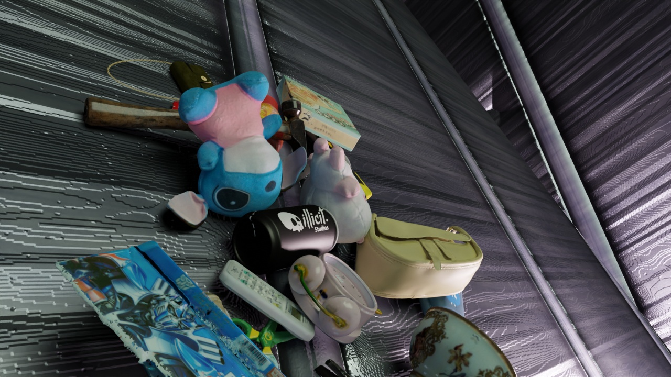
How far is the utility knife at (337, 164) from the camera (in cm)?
90.9
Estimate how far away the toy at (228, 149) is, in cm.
63.6
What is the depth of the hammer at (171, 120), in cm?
68.9
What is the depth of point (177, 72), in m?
0.73
